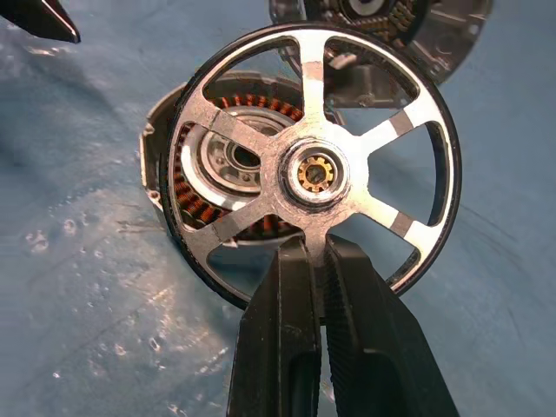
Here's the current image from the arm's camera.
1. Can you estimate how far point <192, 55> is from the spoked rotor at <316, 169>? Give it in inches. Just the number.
6.8
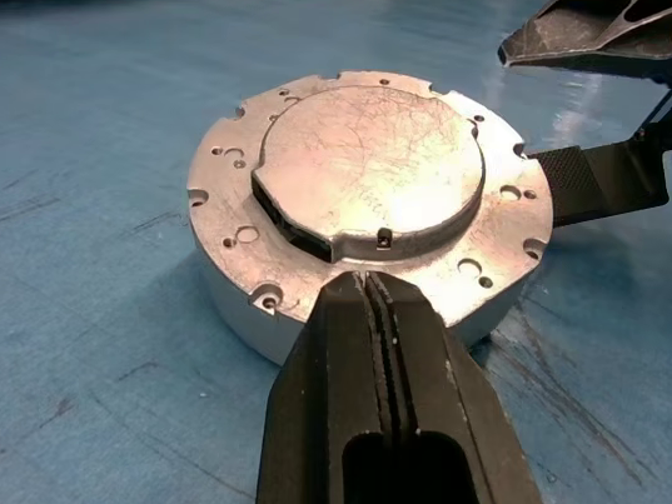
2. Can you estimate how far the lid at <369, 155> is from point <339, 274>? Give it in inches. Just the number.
1.3
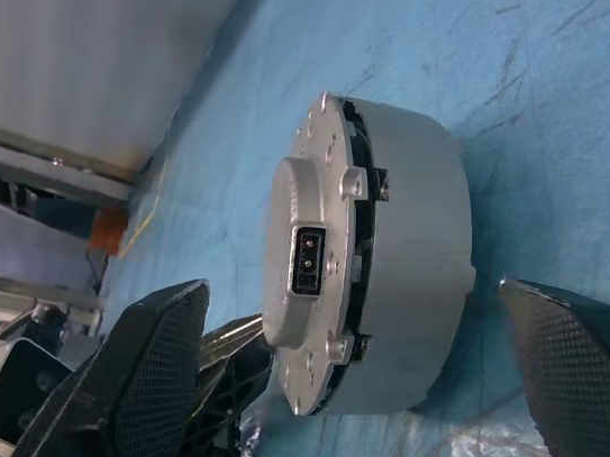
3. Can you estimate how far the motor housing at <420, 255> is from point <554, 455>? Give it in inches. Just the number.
1.8
